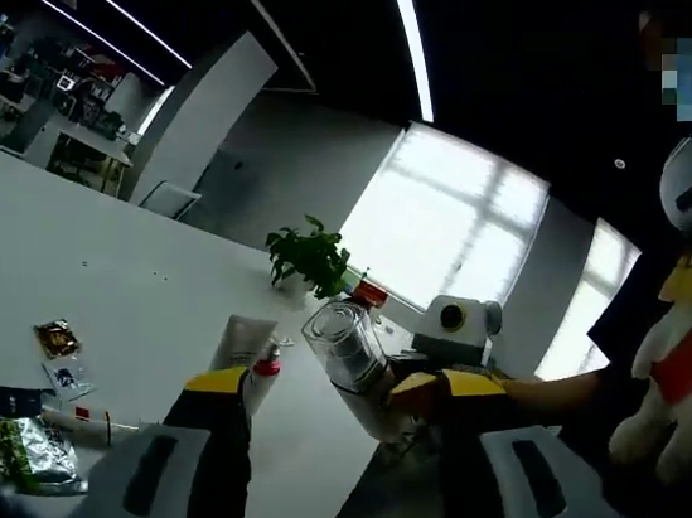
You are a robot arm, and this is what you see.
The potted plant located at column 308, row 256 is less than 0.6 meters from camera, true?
no
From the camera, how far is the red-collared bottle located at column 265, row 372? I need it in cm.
The red-collared bottle located at column 265, row 372 sits about 27.4 centimeters away.
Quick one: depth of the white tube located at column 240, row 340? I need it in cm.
It's roughly 23.1 centimeters from the lens.
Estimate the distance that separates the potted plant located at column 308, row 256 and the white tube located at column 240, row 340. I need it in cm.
That's roughly 82.1 centimeters.
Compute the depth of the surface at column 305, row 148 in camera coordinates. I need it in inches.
119.0 inches from the camera.
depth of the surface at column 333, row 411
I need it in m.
I'd say 0.470 meters.
